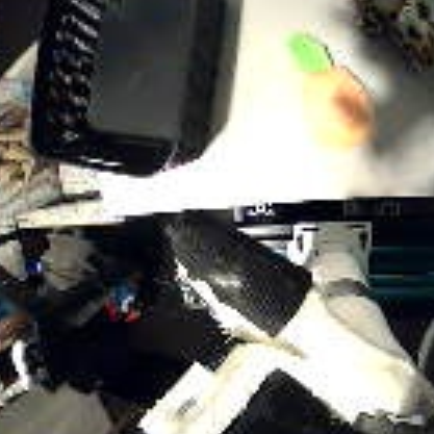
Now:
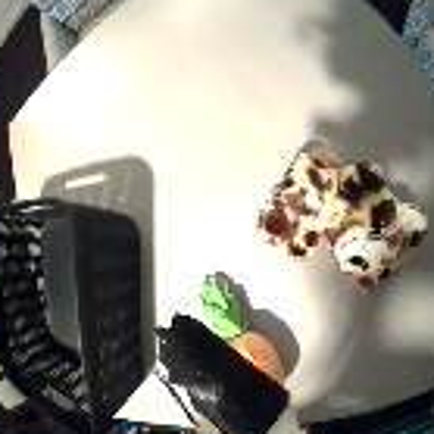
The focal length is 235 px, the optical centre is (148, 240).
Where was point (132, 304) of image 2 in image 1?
[217, 51]
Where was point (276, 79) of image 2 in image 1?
out of view
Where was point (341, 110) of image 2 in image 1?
out of view
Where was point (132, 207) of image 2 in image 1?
out of view
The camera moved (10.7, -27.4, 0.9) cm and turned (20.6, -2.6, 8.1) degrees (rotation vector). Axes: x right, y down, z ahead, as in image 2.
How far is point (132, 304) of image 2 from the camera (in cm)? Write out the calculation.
Match in image 1: (217, 51)
Lens distortion: too large to triangulate
Depth ≈ 35.0 cm
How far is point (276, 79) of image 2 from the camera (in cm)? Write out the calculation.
Match in image 1: out of view, so can't triangulate
Depth ≈ 23.5 cm
